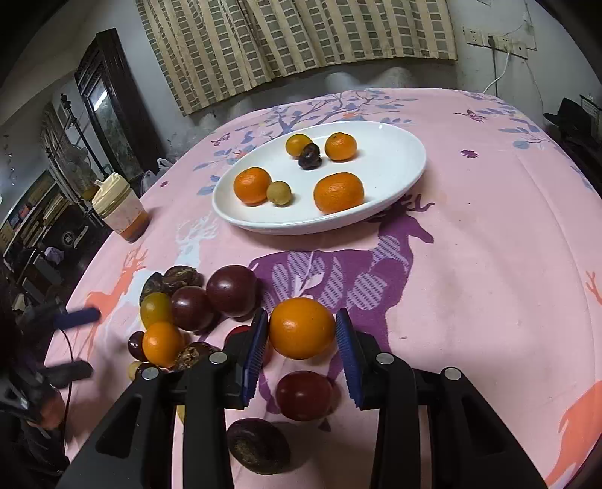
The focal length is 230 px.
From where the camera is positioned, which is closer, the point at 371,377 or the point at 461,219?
the point at 371,377

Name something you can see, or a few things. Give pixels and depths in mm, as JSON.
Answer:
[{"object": "orange fruit", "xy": [301, 328], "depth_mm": 113}, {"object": "white plate", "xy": [398, 176], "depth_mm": 221}, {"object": "dark red fruit", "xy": [304, 394], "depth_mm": 104}]

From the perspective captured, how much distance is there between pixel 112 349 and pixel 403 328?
30.2cm

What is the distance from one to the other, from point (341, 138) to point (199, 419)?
11.77 inches

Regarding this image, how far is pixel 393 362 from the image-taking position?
74 millimetres

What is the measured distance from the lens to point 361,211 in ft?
0.536

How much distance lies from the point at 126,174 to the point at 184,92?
0.904m

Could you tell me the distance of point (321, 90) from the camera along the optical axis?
87.0 cm

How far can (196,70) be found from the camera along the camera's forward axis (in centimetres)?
80.2

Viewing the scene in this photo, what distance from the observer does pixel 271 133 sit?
1.464 feet

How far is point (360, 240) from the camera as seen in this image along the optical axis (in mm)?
189

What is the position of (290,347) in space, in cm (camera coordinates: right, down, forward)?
(-0.6, 4.7, 11.3)

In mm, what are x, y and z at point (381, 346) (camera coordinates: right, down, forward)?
(49, 56, 129)

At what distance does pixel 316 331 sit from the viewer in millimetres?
114

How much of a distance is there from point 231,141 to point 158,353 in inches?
19.93

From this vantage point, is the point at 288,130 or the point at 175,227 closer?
the point at 175,227

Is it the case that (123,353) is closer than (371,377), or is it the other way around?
(371,377)

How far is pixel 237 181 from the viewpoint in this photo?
250 millimetres
